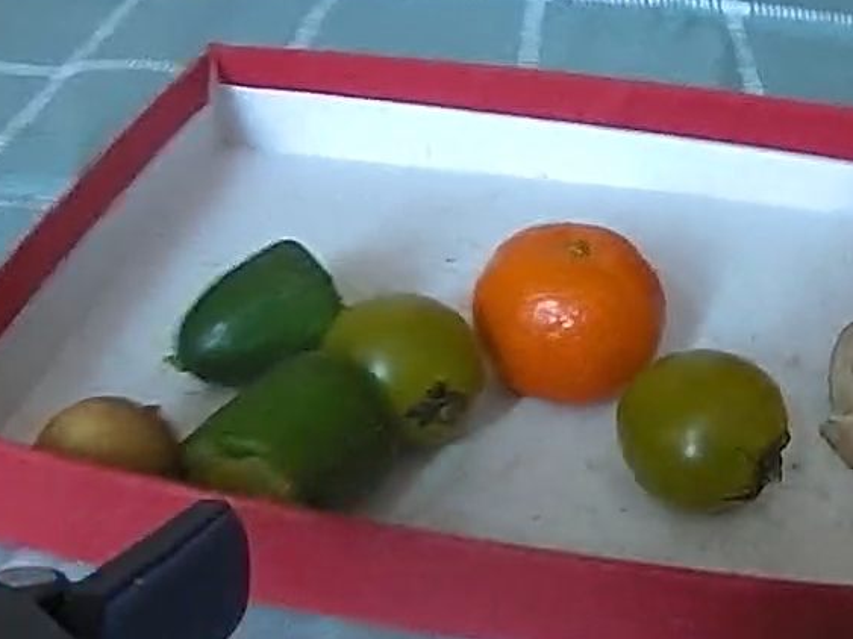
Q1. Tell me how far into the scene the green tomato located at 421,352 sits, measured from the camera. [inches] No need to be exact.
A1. roughly 9 inches

